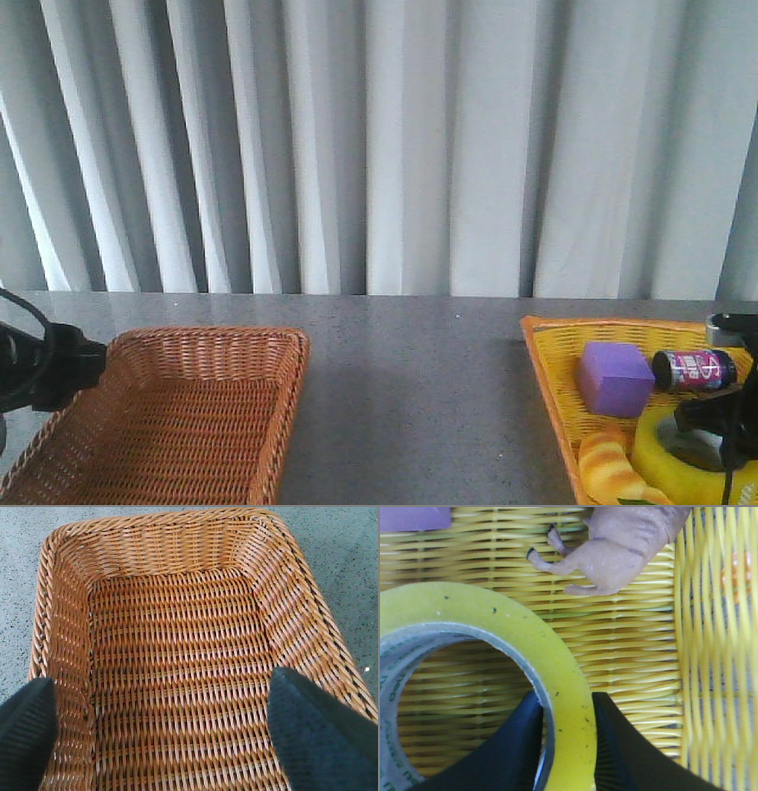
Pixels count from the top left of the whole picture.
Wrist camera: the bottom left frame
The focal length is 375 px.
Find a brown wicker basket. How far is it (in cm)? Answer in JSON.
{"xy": [156, 548], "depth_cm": 39.8}
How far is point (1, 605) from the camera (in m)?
0.398
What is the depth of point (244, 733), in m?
0.310
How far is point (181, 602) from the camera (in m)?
0.388
